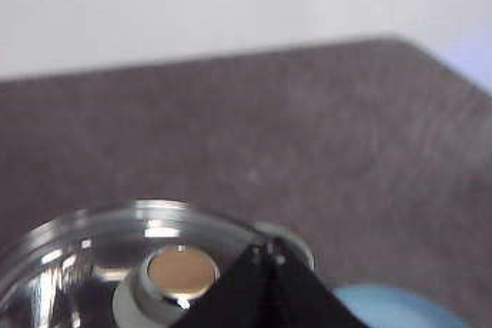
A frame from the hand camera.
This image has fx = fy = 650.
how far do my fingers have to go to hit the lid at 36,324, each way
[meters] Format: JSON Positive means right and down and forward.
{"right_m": -0.143, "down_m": 0.182, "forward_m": 0.220}
